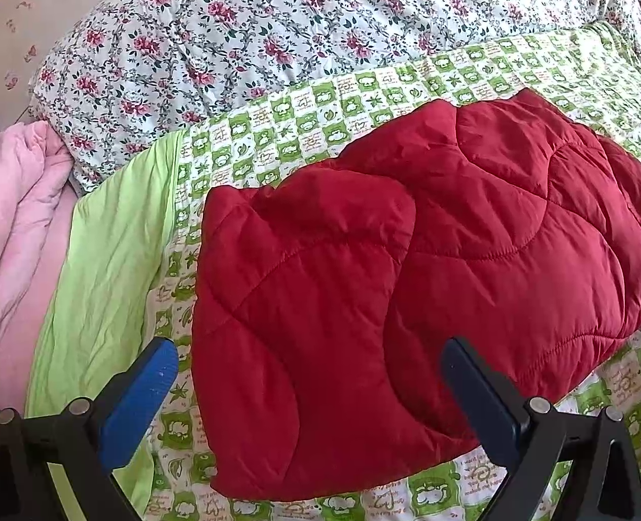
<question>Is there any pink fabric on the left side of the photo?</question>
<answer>Yes, there is pink fabric at the left edge.</answer>
<question>Does the surface at 455,362 or the surface at 313,442 sit farther from the camera?</question>
<answer>the surface at 313,442</answer>
<question>How much more distant than the surface at 351,359 is the surface at 227,310?</question>
<answer>4.9 centimetres</answer>
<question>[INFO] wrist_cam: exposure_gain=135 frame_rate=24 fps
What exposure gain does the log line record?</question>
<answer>The log line records an exposure gain of 135.</answer>
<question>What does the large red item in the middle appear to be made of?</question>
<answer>Padded, quilted fabric</answer>
<question>How much distance separates the camera from the spot at 426,261?</question>
<answer>20.3 centimetres</answer>
<question>Does the floral quilt at 299,18 fall at a range of less than 90 centimetres from the camera? True or false?</question>
<answer>true</answer>
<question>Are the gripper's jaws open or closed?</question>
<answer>Open, spread wide apart</answer>
